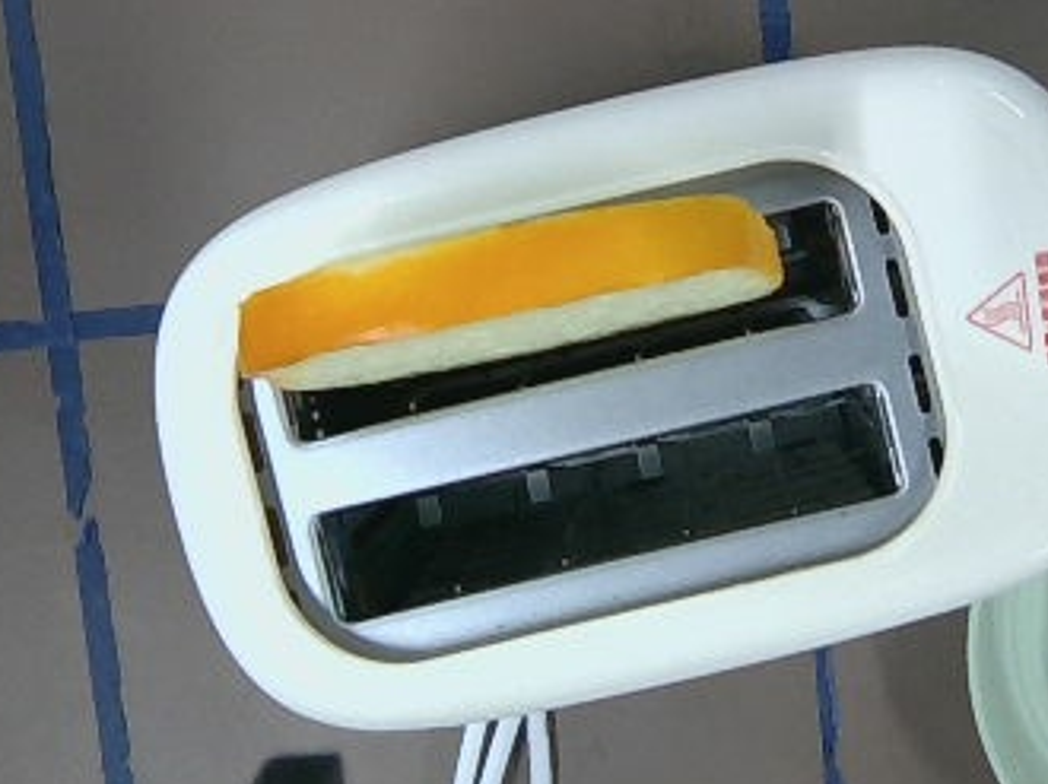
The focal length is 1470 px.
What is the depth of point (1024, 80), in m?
0.324
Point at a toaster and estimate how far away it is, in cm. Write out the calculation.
Location: (849, 452)
Edges: (582, 106), (722, 666)
Apparent span = √((722 - 582)² + (666 - 106)²) = 577 px
Real span ≈ 12.8 cm
Distance from the camera = focal length × real span / apparent span = 1470 × 12.8 / 577 = 32.6 cm
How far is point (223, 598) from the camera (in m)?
0.322
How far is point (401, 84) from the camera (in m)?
0.476
